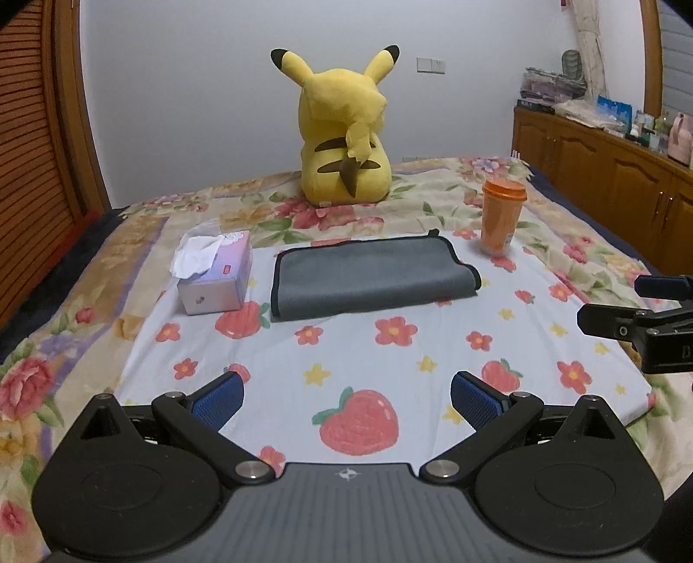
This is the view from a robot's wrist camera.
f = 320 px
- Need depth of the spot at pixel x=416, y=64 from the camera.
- Its depth is about 1.38 m.
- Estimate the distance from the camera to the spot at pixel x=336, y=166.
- About 0.71 m from the camera.
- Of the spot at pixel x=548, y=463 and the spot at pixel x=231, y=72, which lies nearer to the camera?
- the spot at pixel x=548, y=463
